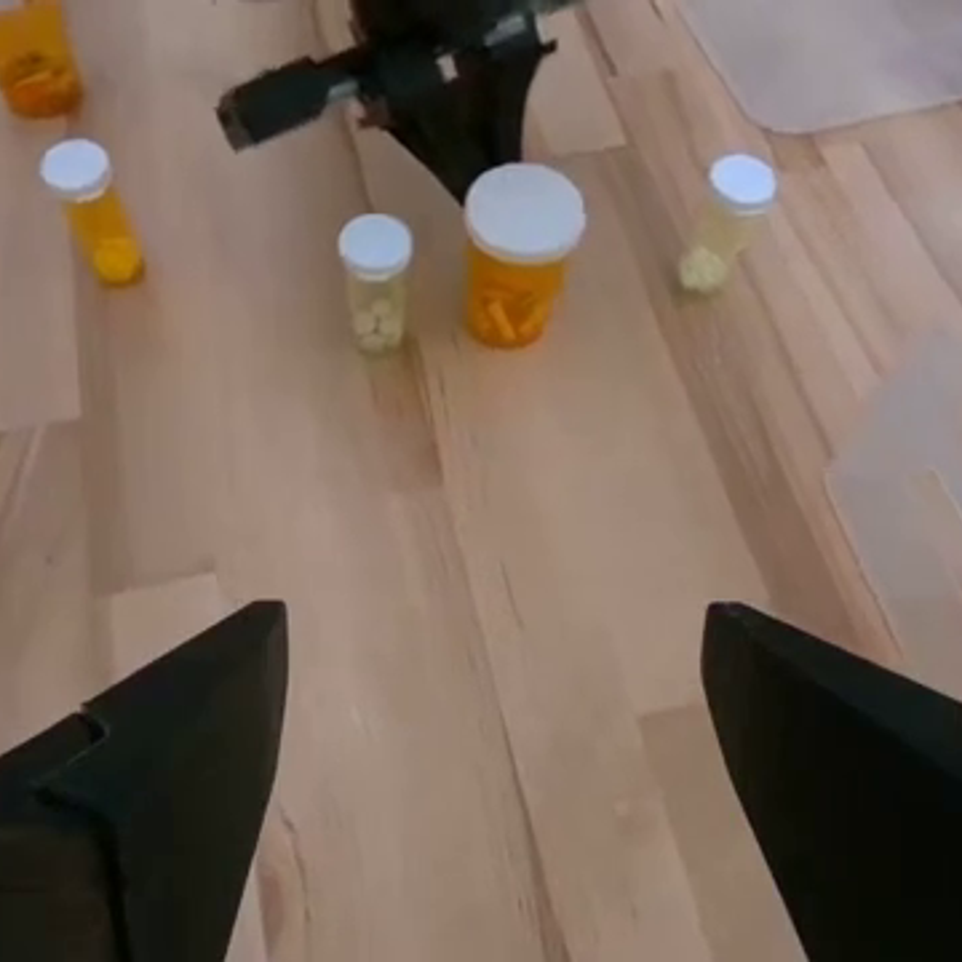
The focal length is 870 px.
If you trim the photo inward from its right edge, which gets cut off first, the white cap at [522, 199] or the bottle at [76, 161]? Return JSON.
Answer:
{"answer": "the white cap"}
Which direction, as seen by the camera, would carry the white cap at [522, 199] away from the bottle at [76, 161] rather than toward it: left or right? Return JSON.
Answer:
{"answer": "right"}
